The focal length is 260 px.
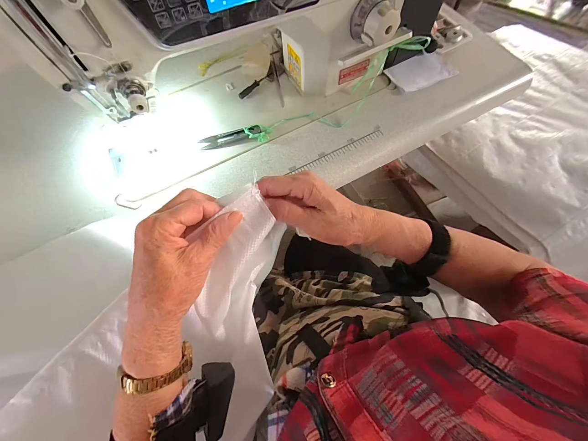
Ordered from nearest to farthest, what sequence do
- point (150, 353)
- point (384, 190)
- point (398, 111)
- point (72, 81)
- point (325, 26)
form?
1. point (150, 353)
2. point (72, 81)
3. point (325, 26)
4. point (398, 111)
5. point (384, 190)

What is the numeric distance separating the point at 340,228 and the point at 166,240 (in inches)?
5.87

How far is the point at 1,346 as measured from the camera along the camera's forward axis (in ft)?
0.88

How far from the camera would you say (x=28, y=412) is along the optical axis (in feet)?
0.73

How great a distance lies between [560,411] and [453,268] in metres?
0.14

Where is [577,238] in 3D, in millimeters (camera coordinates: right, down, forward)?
(483, 31, 436)

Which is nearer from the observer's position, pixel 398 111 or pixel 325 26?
pixel 325 26

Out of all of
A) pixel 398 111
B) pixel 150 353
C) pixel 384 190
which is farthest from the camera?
pixel 384 190

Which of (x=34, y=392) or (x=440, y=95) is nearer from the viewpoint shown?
(x=34, y=392)

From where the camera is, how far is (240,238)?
9.28 inches

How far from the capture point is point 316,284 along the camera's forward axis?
486 millimetres

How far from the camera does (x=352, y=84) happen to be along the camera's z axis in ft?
1.39

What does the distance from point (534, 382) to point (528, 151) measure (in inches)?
19.73

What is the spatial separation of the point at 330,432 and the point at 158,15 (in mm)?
399

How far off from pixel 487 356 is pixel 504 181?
1.404 ft

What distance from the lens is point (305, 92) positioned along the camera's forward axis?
41.8 centimetres

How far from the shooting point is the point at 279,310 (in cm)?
49.5

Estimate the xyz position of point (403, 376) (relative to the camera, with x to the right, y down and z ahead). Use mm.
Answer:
(93, 133, 218)

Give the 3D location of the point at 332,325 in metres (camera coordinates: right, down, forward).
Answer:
(0.052, 0.145, 0.353)

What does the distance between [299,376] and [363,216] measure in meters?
0.19

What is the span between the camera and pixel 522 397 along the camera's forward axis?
0.17m

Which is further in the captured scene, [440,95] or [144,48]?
[440,95]

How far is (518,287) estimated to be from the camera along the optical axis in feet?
0.84
